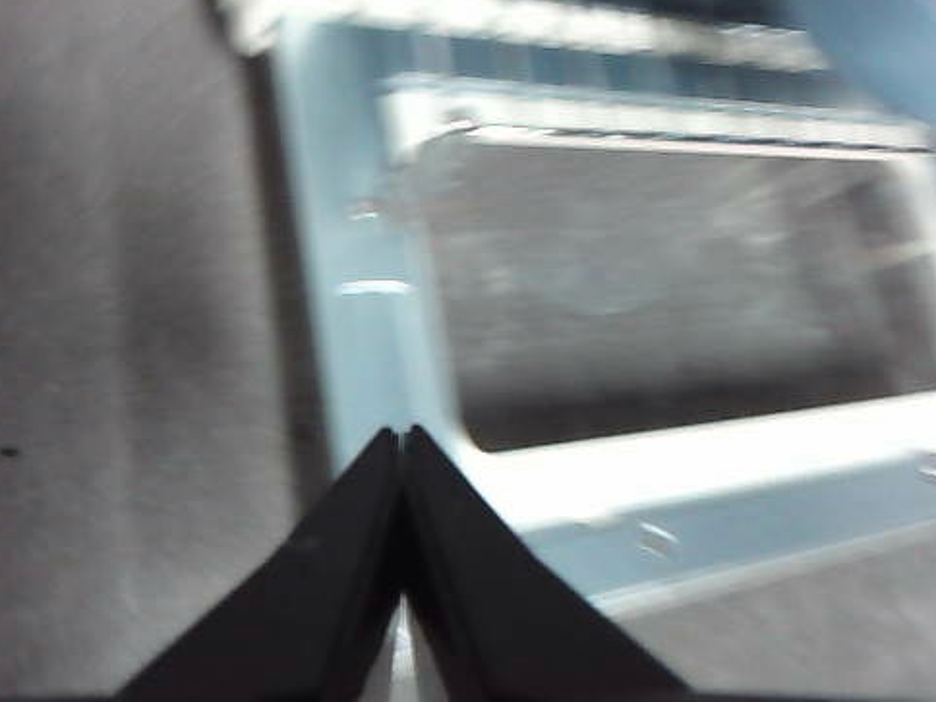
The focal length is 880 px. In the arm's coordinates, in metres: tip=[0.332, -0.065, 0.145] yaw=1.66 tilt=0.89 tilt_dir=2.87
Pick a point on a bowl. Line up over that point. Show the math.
Bowl: pixel (873, 28)
Where the gripper would land: (211, 552)
Error right in the image ≈ 0.170 m
Error up in the image ≈ 0.151 m
Image right, in the arm's axes = (cos(yaw), sin(yaw)) = (cos(1.66), sin(1.66)) = (-0.089, 0.996)
Image up, in the arm's axes = (-sin(yaw), cos(yaw)) = (-0.996, -0.089)
Move = error right × image right + error up × image up = 0.170 × (-0.089, 0.996) + 0.151 × (-0.996, -0.089) = (-0.166, 0.156) m
Goal = tip + move = (0.332, -0.065) + (-0.166, 0.156) = (0.166, 0.091) m
Distance to move = √((-0.166)² + 0.156²) = 0.228 m
Lined up already (within 0.02 m)? 0.228 ≥ 0.02, so no
